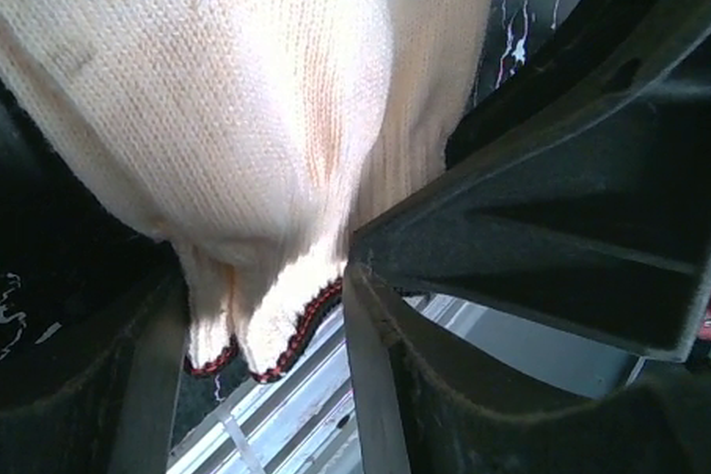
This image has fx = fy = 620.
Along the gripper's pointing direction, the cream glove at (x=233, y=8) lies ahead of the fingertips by 1.4 cm.
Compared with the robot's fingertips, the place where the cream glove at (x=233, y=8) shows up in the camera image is higher.
